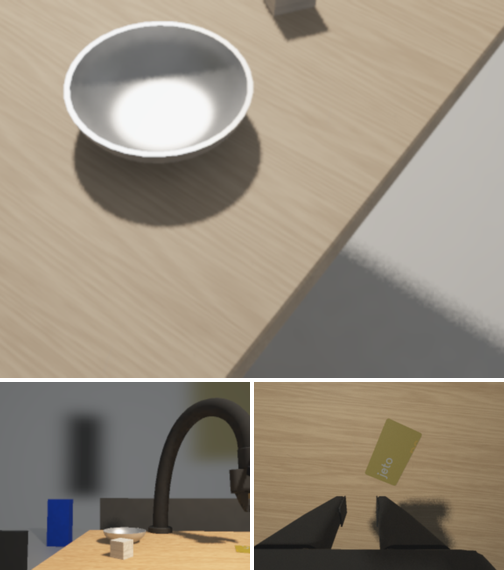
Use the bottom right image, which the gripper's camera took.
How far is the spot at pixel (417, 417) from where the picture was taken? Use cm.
It's about 17.2 centimeters away.
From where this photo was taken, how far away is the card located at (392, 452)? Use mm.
I'd say 185 millimeters.
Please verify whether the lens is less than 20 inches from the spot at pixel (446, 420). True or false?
true
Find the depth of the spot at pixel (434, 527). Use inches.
Maybe 9.1 inches.
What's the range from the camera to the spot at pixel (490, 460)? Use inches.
It's about 7.6 inches away.
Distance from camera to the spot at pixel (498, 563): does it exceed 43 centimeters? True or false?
false
